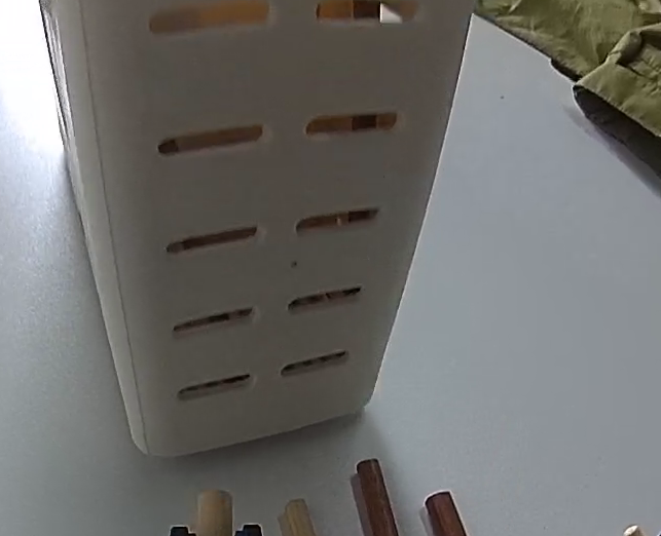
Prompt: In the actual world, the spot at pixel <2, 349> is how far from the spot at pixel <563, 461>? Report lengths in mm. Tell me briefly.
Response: Approximately 196 mm.

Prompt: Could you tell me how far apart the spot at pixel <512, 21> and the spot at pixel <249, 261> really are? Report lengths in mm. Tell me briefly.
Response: I'd say 487 mm.

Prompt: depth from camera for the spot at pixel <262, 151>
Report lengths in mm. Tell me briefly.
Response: Estimated at 115 mm.

